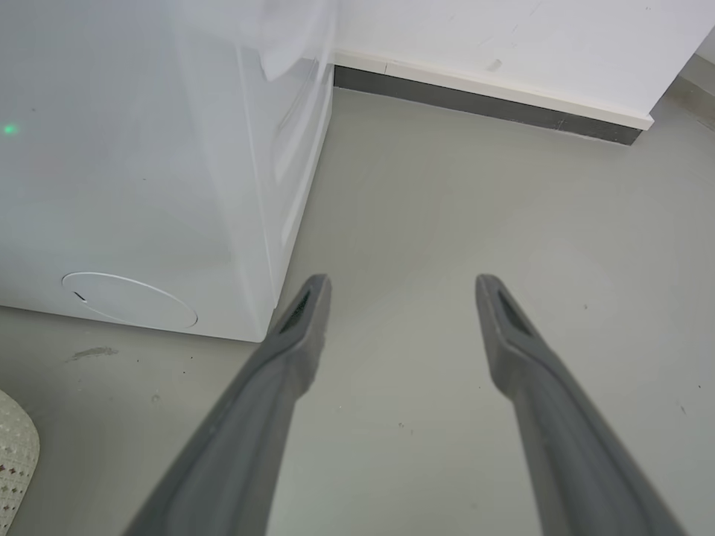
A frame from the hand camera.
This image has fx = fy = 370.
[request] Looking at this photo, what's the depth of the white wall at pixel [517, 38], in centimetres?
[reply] 64.5
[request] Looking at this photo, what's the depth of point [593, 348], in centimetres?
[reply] 47.0
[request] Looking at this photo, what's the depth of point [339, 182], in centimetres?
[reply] 61.8
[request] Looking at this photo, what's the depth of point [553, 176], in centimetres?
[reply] 67.7
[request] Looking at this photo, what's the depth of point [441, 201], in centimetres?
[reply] 61.2
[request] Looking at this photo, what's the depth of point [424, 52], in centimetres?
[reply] 70.0
